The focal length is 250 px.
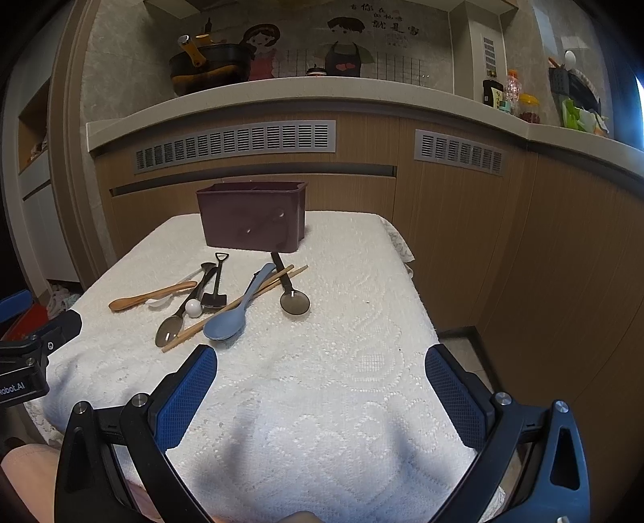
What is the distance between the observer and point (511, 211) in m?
0.571

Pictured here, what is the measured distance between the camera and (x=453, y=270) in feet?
2.255

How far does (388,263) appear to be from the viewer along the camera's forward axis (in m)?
0.380

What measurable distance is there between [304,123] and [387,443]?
1.954ft

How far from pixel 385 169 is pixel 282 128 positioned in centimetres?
26.5

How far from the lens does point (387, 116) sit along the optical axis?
0.481 meters

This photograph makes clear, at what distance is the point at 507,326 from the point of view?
0.621 metres

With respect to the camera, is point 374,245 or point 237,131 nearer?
point 374,245

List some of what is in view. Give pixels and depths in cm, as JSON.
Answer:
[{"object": "blue spoon", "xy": [233, 316], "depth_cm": 25.8}, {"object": "wooden spoon", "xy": [148, 297], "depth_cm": 27.9}, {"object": "dark purple utensil box", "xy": [253, 219], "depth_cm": 38.3}, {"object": "small black shovel-shaped spoon", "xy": [214, 297], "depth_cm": 29.6}]

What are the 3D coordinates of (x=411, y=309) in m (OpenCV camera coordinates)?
(0.110, 0.044, 0.286)

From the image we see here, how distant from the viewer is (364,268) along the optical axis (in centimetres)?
36.6

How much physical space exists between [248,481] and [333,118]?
628 mm

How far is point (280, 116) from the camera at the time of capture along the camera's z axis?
49.1 centimetres

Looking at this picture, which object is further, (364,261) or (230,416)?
(364,261)

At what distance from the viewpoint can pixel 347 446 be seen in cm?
14.9

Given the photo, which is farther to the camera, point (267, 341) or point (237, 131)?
point (237, 131)

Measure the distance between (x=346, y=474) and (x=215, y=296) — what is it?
25.4 cm

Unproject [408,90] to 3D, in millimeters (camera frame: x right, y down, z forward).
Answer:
(199, -412, 421)
